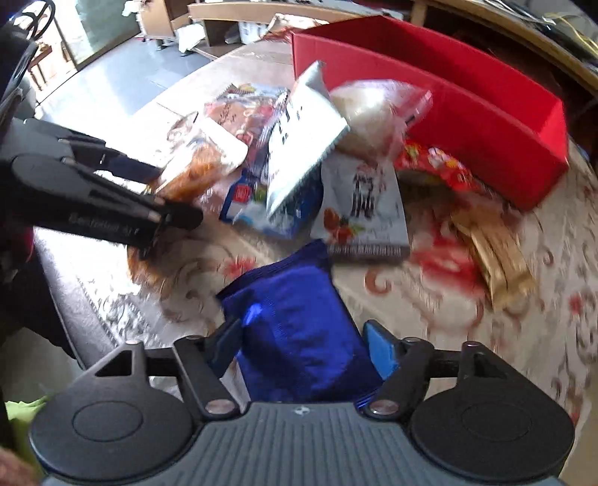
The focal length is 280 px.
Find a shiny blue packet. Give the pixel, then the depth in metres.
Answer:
(299, 325), 0.131 metres

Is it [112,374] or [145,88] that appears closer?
[112,374]

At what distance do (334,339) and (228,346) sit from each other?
0.162 feet

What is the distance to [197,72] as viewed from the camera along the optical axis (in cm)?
31.7

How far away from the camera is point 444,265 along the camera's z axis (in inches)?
6.89

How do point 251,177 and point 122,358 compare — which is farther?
point 251,177

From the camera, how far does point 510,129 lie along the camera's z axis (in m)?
0.146

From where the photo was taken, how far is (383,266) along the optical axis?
17.7 cm

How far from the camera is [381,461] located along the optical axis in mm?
40

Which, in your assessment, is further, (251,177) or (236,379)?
(251,177)

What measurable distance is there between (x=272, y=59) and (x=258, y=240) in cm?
29.5

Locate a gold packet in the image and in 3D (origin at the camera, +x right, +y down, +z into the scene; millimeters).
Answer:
(497,254), at (141, -4, 165)

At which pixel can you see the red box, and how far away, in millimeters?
(467, 111), 166 millimeters

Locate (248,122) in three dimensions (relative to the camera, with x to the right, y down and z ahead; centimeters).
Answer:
(-4.1, -10.7, 19.7)

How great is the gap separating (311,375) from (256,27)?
0.855 meters

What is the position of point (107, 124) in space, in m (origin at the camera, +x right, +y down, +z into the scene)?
(-0.965, -0.676, 1.023)

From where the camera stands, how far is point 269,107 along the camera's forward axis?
8.06 inches

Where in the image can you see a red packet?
(437, 164)

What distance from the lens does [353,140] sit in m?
0.182

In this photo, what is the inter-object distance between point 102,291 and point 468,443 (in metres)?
0.235

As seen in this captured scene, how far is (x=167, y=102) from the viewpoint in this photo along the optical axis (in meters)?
0.282
